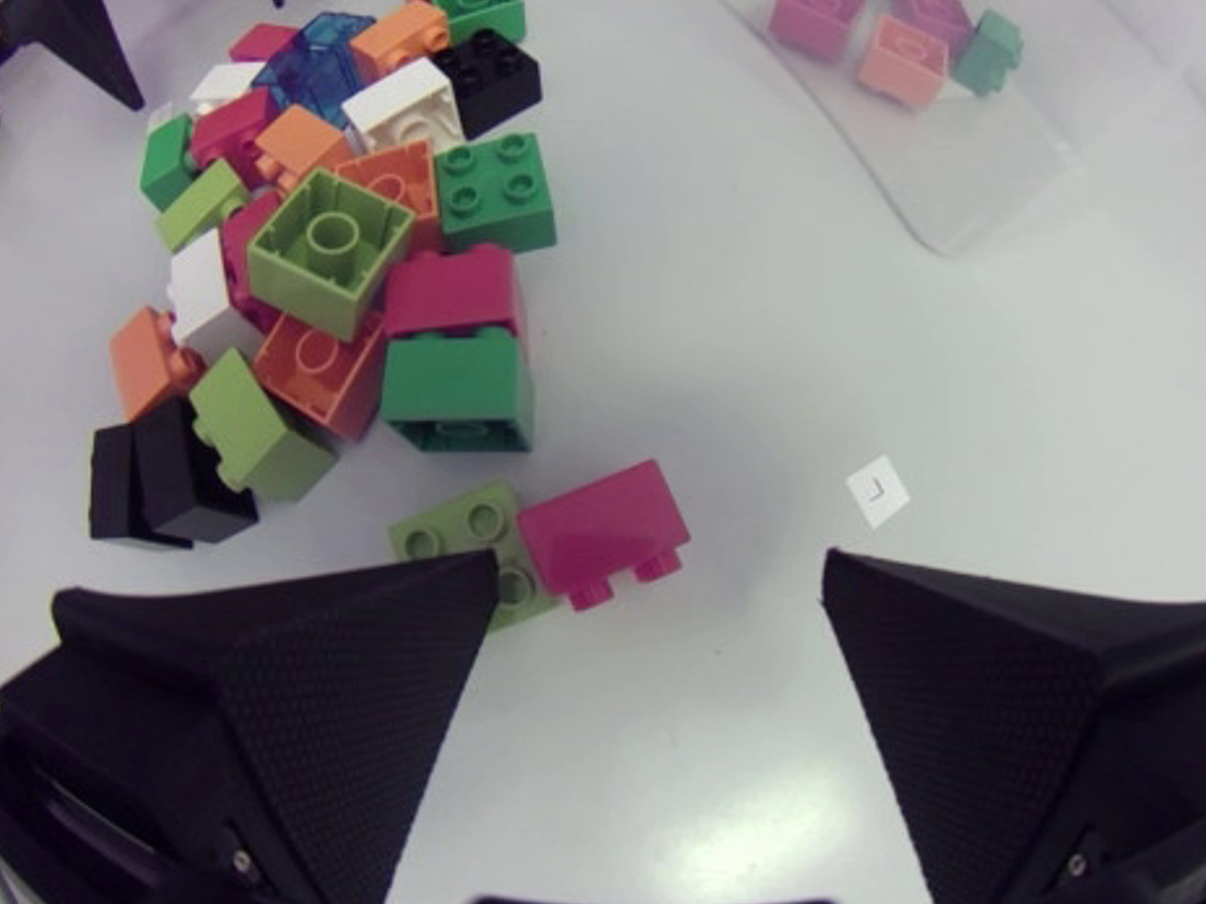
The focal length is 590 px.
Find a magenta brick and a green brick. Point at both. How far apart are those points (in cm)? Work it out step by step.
Magenta brick: pixel (601, 531), depth ~ 12.4 cm
Green brick: pixel (331, 242), depth ~ 12.5 cm
Offset across the image ~ 9.7 cm
Depth offset = 12.5 - 12.4 = 0.1 cm
Distance = sqrt(offset across the image**2 + depth offset**2) = sqrt(9.7**2 + 0.1**2) = 9.7 cm
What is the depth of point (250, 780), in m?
0.035
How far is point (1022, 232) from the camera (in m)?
0.197
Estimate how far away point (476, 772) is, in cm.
12.6
